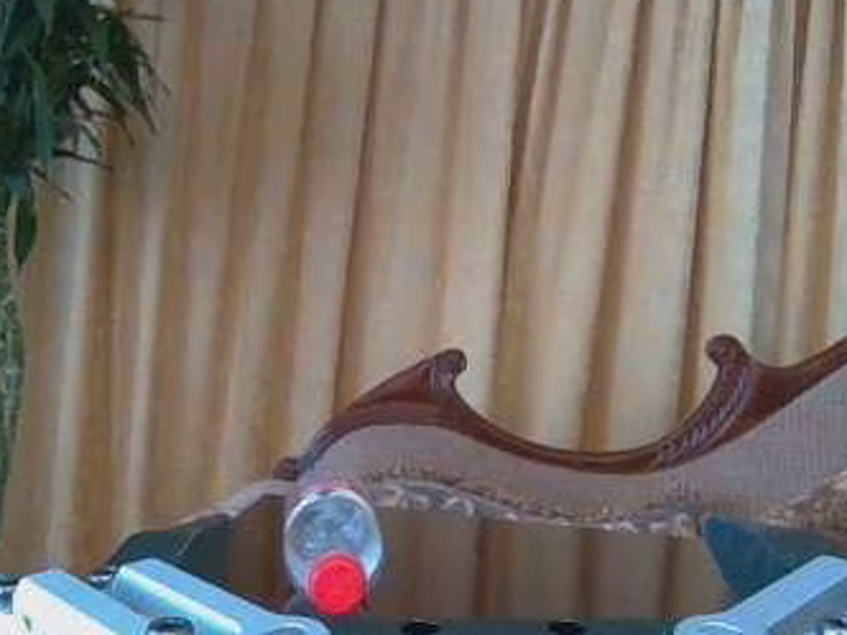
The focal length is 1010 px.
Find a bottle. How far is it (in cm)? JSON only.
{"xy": [335, 547], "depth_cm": 60.2}
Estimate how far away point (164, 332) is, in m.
2.634
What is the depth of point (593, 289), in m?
2.565
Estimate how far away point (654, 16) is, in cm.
257.6
